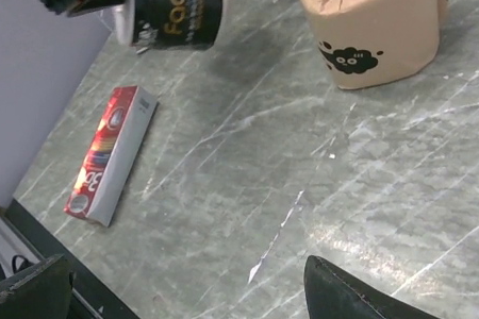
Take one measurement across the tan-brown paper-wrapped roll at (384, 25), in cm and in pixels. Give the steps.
Physical size ≈ 11.5 cm
Edges: (311, 25), (439, 25)
Size in pixels = 439 − 311 = 128 px
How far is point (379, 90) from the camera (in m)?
0.41
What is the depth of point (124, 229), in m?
0.55
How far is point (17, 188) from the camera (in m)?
0.74
